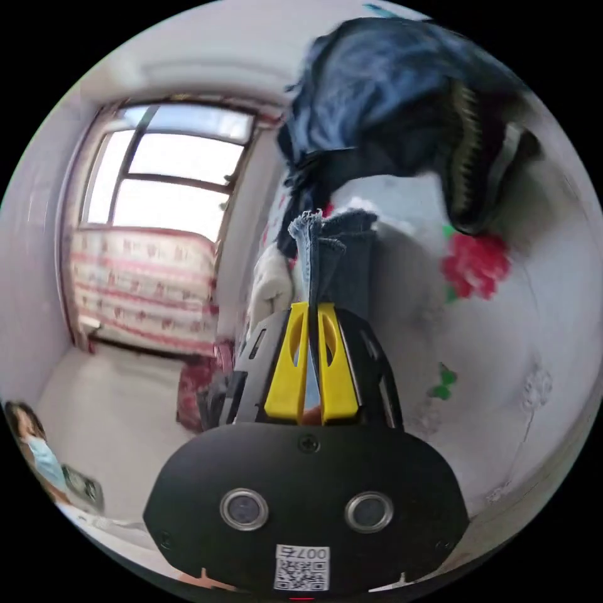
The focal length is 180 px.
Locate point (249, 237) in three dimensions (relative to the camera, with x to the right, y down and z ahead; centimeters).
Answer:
(-54.2, -72.0, 168.5)

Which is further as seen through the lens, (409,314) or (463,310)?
(409,314)

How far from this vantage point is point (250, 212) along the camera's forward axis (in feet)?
5.242

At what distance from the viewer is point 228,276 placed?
174.3 cm

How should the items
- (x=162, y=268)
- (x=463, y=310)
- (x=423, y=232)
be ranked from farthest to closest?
(x=162, y=268)
(x=423, y=232)
(x=463, y=310)

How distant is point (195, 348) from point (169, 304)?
553 mm

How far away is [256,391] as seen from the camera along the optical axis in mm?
67

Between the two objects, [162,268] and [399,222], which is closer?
[399,222]

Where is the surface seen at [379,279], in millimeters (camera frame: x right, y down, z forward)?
(116, -43, 254)

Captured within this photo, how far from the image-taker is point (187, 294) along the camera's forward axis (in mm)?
1627

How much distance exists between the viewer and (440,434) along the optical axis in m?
0.122

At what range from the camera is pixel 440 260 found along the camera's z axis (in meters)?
0.169

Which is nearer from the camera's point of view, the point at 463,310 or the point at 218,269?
the point at 463,310

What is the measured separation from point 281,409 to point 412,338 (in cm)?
19.0

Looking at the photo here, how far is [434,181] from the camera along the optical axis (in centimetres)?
16.6

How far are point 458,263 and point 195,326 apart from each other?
6.950 feet

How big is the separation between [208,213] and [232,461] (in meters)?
2.187

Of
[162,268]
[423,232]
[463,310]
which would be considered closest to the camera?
[463,310]

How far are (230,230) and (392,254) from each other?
69.09 inches

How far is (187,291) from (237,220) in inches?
34.93

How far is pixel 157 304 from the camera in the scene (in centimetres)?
153.4

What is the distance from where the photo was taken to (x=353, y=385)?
0.068 meters

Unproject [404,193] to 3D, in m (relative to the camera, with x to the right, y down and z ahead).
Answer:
(0.160, -0.180, 0.219)
